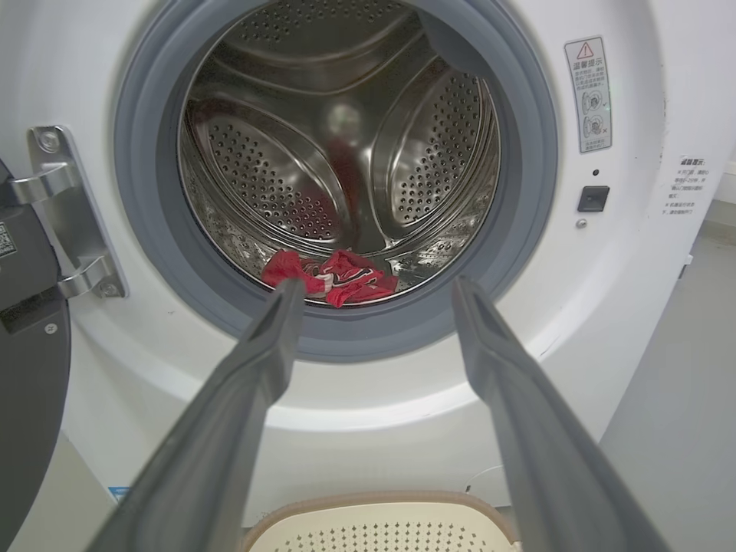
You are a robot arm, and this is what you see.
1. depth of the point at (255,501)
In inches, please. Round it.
19 inches
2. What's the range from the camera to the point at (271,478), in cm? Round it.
45 centimetres
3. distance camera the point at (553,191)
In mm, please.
299 millimetres
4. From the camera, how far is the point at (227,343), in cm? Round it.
37 centimetres
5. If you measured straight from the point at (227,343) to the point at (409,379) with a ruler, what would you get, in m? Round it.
0.19 metres
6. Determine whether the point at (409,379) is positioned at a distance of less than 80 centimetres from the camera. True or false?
true
